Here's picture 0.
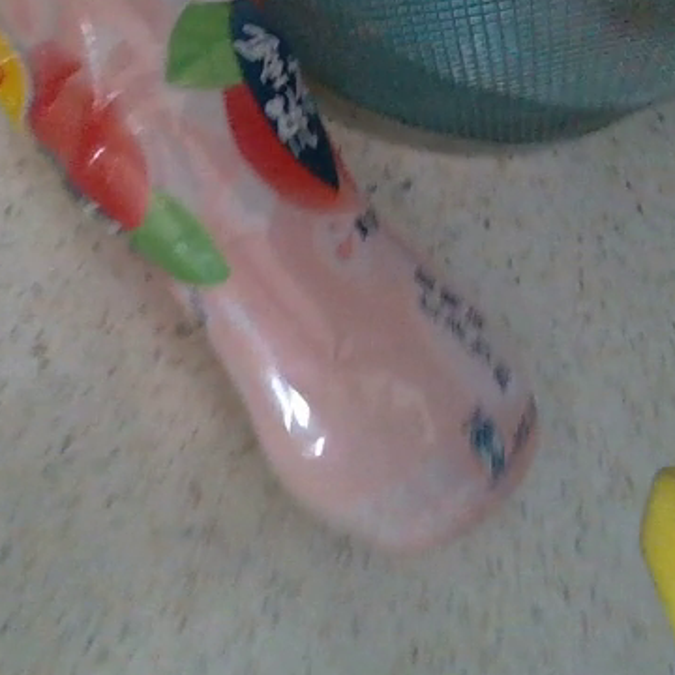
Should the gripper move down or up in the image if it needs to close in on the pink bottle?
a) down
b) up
b) up
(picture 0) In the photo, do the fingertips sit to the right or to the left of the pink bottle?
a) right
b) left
a) right
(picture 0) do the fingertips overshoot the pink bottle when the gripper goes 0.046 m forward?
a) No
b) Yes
a) No
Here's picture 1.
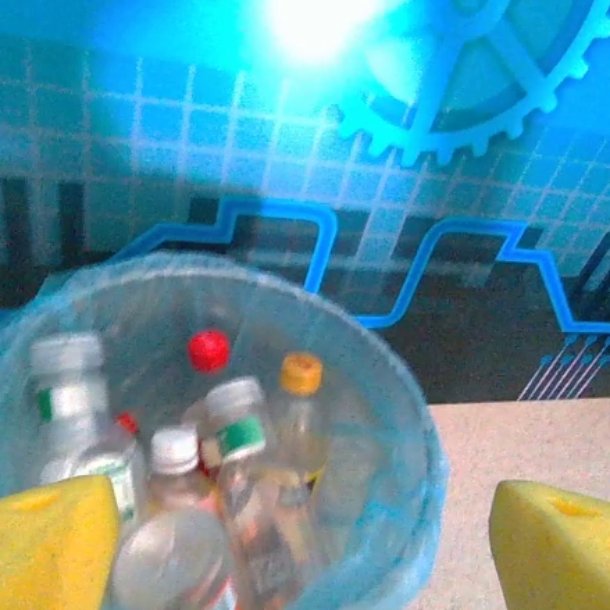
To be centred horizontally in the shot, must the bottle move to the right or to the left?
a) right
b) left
a) right
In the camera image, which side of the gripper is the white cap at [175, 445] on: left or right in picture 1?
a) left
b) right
a) left
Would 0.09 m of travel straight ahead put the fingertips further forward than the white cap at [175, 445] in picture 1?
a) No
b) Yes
a) No
